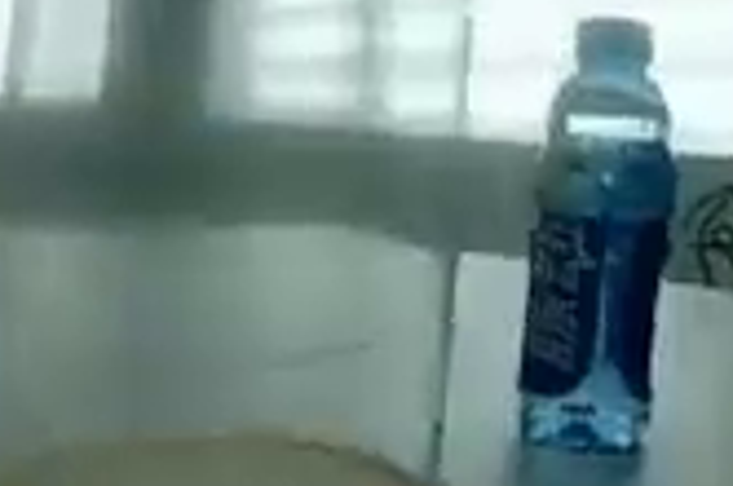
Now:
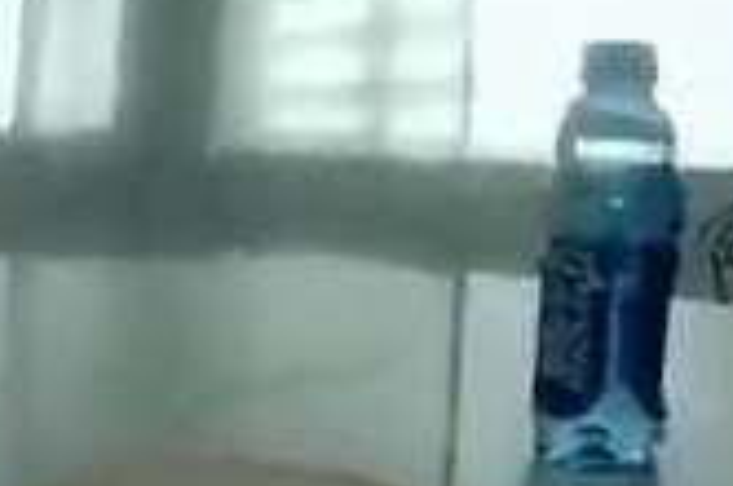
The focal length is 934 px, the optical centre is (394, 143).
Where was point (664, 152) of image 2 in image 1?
[657, 129]
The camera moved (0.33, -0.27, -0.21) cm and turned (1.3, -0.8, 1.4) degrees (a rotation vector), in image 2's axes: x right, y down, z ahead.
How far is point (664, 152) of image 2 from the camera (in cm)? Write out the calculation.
Match in image 1: (657, 129)
Lens distortion: too large to triangulate
Depth by eye ≈ 45.2 cm
